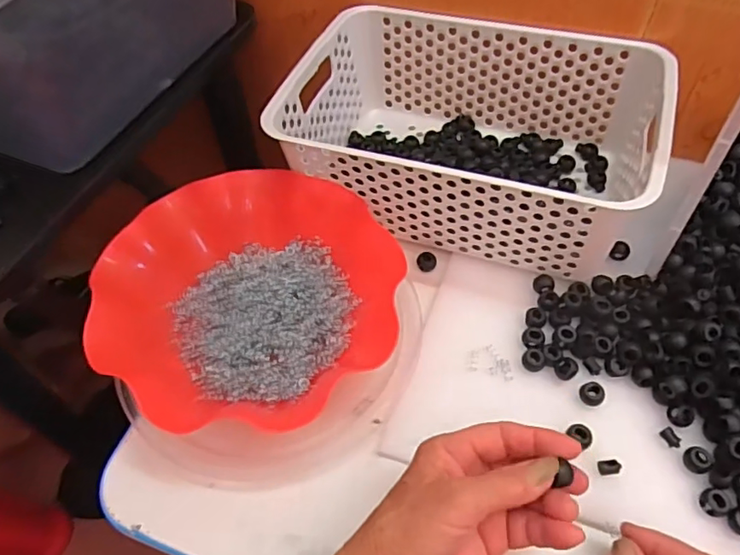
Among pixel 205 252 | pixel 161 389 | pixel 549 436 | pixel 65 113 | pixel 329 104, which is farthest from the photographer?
pixel 329 104

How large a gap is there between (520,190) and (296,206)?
193 mm

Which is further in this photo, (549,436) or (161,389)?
(161,389)

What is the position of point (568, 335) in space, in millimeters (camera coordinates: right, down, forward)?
(151, 44, 421)

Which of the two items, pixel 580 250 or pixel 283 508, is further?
pixel 580 250

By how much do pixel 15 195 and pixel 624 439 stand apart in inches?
18.97

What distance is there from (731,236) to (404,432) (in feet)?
0.973

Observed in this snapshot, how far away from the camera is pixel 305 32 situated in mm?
597

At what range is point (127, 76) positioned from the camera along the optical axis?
1.490 ft

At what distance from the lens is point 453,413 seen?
1.367 ft

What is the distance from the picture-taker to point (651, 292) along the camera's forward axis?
1.458 feet

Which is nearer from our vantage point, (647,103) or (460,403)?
(460,403)

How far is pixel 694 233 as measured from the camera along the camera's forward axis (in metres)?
0.435

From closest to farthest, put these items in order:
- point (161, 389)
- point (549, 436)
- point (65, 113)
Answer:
point (549, 436), point (161, 389), point (65, 113)

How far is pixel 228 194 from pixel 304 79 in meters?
0.122

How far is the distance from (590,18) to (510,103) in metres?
0.107

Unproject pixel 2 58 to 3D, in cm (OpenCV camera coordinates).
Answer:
(-22.6, -13.5, 35.5)

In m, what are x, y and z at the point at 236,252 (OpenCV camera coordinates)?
(-0.116, -0.022, 0.497)

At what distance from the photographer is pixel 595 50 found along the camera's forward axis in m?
0.499

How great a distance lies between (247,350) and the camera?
43.3 cm

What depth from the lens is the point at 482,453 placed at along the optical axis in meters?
0.336

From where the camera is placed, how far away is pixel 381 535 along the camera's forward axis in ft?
0.996

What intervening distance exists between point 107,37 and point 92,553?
39.65 inches
